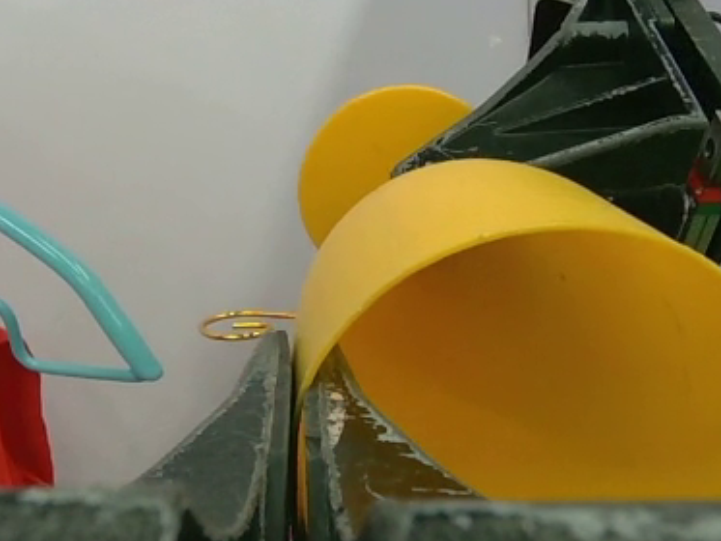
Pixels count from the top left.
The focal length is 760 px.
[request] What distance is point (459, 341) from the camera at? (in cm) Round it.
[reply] The camera is 20 cm from point (459, 341).
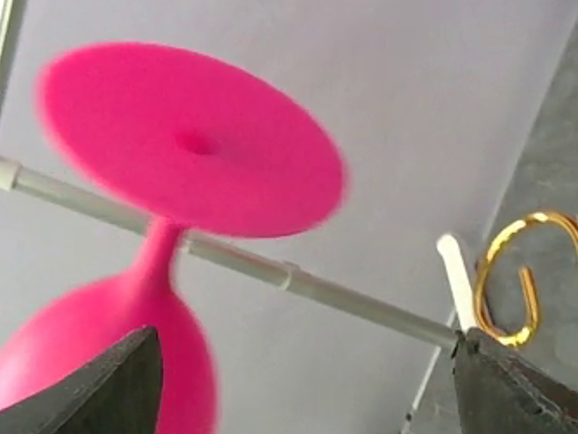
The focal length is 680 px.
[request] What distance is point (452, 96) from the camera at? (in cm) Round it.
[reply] The camera is 87 cm from point (452, 96).
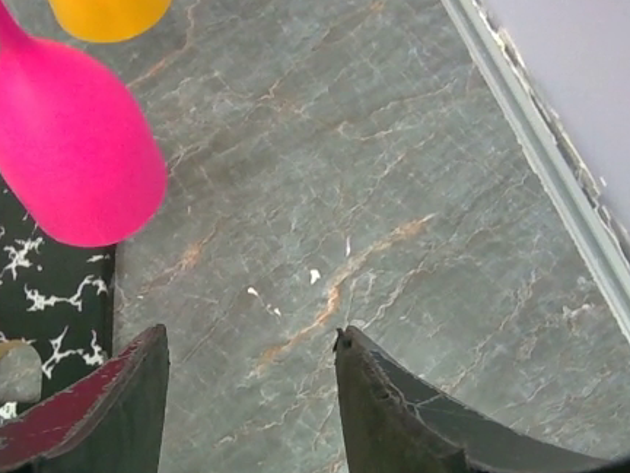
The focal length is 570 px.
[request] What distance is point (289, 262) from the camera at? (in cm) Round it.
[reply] The camera is 43 cm from point (289, 262).
